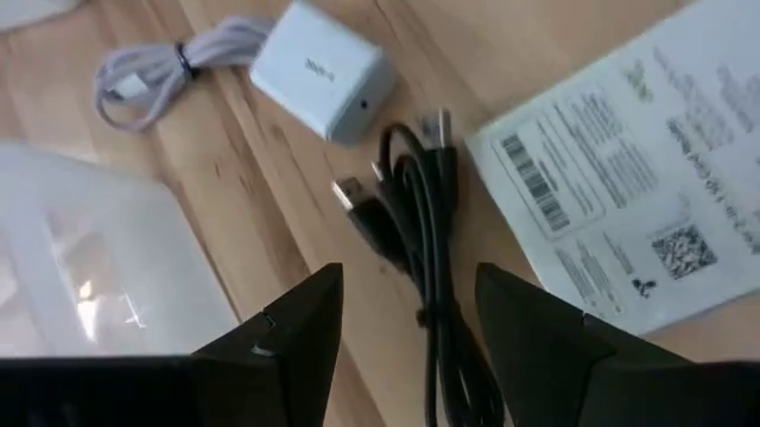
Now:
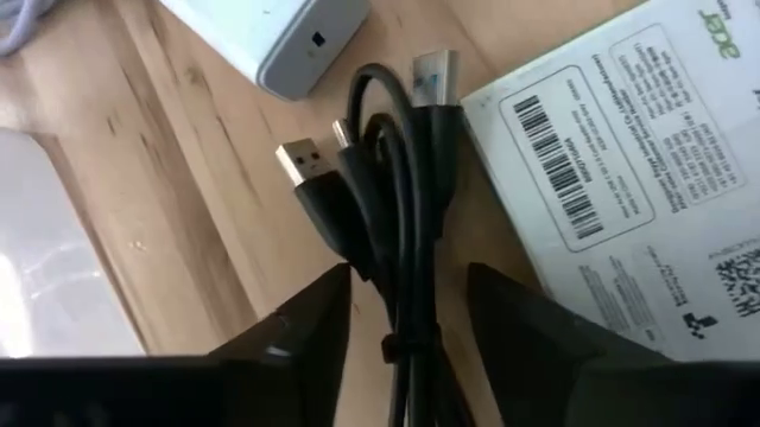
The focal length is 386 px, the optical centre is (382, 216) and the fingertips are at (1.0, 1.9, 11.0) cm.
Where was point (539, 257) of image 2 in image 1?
[527, 246]
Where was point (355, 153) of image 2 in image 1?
[388, 184]
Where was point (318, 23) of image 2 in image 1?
[365, 95]
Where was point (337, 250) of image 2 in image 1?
[381, 253]
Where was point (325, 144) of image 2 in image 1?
[367, 177]
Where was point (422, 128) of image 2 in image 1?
[431, 165]
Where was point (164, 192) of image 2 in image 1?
[256, 216]
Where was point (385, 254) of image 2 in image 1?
[413, 250]
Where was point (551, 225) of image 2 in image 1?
[533, 223]
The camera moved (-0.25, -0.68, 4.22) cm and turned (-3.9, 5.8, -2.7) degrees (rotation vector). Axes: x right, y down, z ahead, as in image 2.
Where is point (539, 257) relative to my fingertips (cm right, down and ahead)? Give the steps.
Same point in image 1: (527, 246)
Lens distortion: small
With the camera's turn undone = (527, 246) rotated by (3.9, -5.8, 2.7) degrees = (483, 225)
Disparity in x = 483 − 539 = -56 px
Pixels from centre = 483 − 382 = 101 px
Depth = (focal length × move right − pixels from centre × move ahead) ÷ disparity = (386 × (-0.25) − 101 × 4.22) ÷ (-56) = (-96.5 − 426.22) ÷ (-56) = -522.72 ÷ (-56) = 9.3 cm
Right of the camera = (x − centre x) × depth ÷ focal length = (539 − 382) × 9.3 ÷ 386 = 3.8 cm
Down from the camera = (y − centre y) × depth ÷ focal length = (257 − 216) × 9.3 ÷ 386 = 1.0 cm
Offset = (right, down, depth) − fingertips = (3.8, 1.0, 9.3) − (1.0, 1.9, 11.0) = (2.8, -0.9, -1.7) cm
Would the fingertips close on that exact spot? maybe
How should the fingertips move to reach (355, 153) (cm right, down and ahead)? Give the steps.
Same point in image 1: (388, 184)
Lens distortion: small
With the camera's turn undone = (388, 184) rotated by (3.9, -5.8, 2.7) degrees = (351, 157)
Disparity in x = 351 − 355 = -4 px, too small to triangulate
Estimated depth ≈ 9.6 cm
Right of the camera = (x − centre x) × depth ÷ focal length = (355 − 382) × 9.6 ÷ 386 = -0.7 cm
Down from the camera = (y − centre y) × depth ÷ focal length = (153 − 216) × 9.6 ÷ 386 = -1.6 cm
Offset = (right, down, depth) − fingertips = (-0.7, -1.6, 9.6) − (1.0, 1.9, 11.0) = (-1.7, -3.5, -1.4) cm
Would the fingertips close on that exact spot? no
